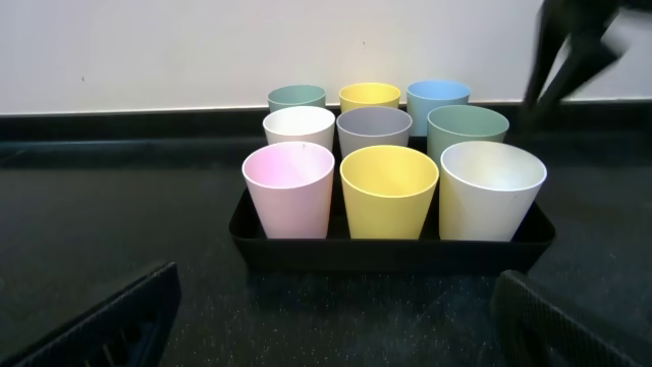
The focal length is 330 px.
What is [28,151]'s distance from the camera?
0.539 m

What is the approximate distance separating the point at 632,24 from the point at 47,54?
2.578 ft

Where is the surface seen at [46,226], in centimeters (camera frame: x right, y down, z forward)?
(-30.8, 4.8, 37.0)

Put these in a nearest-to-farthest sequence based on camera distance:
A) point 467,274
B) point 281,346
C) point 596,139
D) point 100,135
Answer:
point 281,346 < point 467,274 < point 596,139 < point 100,135

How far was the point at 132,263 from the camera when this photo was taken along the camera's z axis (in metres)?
0.313

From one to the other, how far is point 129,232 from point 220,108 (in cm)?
23.5

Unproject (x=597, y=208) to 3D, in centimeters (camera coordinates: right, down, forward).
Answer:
(29.1, 2.5, 34.2)

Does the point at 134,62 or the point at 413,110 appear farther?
the point at 134,62

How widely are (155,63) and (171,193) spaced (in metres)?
0.210

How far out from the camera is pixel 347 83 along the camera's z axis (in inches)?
18.73

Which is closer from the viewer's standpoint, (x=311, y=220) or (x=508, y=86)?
(x=311, y=220)

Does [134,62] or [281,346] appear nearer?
[281,346]

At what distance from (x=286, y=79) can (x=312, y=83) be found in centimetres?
3.8

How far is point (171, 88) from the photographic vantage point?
0.503 metres

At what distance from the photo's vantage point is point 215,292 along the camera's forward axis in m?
0.279

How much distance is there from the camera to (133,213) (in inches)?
15.02

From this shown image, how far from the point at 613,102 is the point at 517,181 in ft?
1.005

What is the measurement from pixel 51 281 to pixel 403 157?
0.338 metres

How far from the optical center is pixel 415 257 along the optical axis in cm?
26.6

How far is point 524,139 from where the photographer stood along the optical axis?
0.471 metres

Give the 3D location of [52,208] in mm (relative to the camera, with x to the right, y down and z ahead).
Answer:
(-324, 29, 398)

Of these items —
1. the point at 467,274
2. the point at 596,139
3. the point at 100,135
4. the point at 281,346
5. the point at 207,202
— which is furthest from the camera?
the point at 100,135

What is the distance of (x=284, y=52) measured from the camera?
462mm
